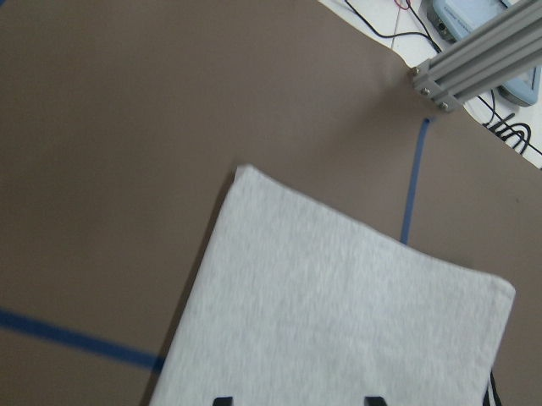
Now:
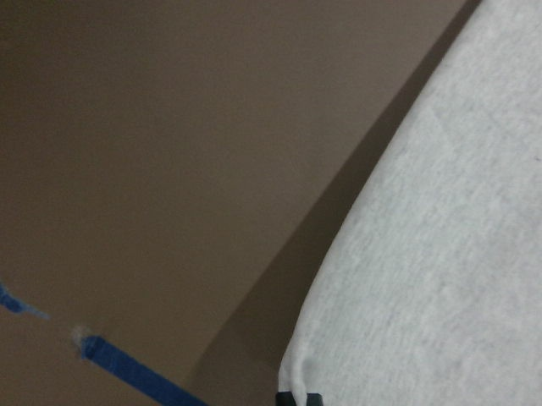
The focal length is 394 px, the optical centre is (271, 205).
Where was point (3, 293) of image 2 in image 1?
out of view
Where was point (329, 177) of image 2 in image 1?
out of view
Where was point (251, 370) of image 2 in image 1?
out of view
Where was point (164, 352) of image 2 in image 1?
out of view
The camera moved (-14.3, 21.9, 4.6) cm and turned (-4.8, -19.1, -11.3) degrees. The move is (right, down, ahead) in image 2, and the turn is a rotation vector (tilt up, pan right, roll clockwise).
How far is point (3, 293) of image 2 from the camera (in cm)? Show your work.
Same point in image 1: out of view, so can't triangulate
Depth by eye ~ 17.8 cm
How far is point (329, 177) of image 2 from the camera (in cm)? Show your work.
Same point in image 1: out of view, so can't triangulate
Depth by eye ~ 21.1 cm
